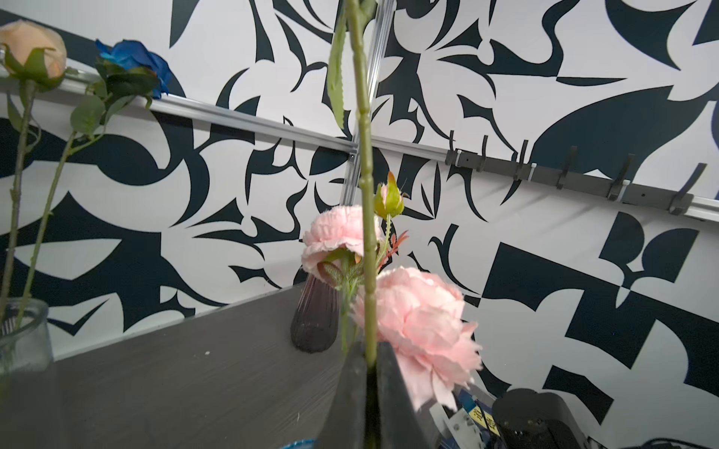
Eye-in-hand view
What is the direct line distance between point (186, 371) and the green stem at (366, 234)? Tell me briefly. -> ~53.1 centimeters
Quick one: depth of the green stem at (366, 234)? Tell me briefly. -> Estimated at 8.2 centimeters.
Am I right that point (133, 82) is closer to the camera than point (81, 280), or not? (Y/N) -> Y
